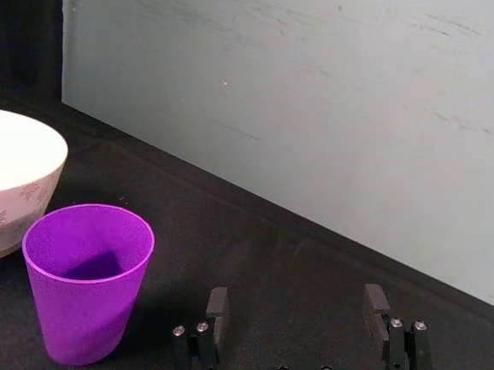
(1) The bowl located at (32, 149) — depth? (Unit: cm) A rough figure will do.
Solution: 29
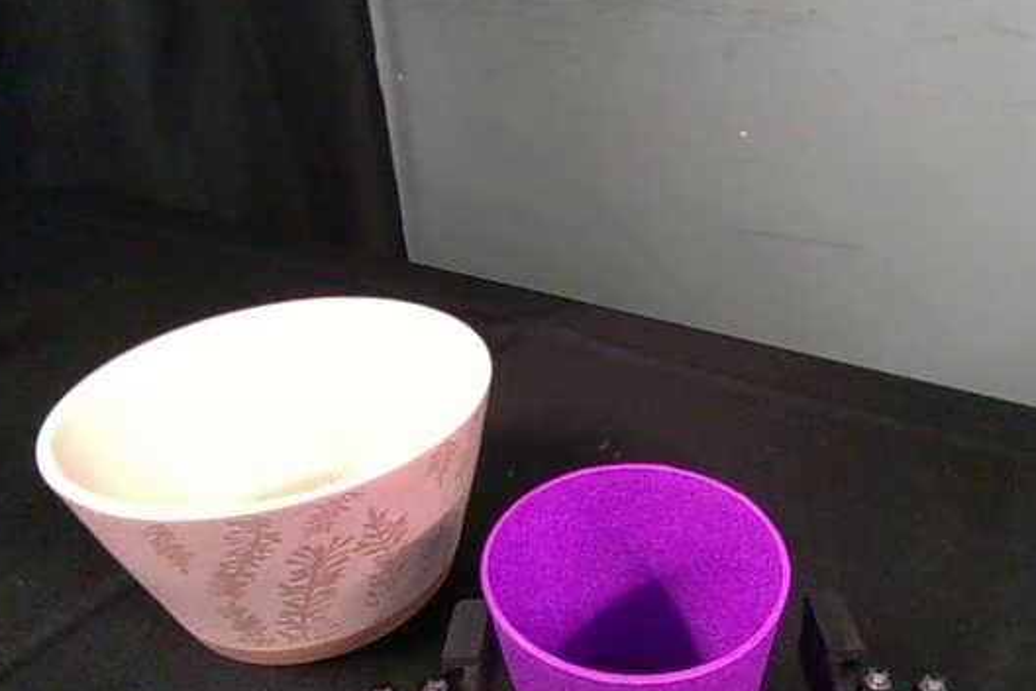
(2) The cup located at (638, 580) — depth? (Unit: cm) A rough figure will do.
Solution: 17
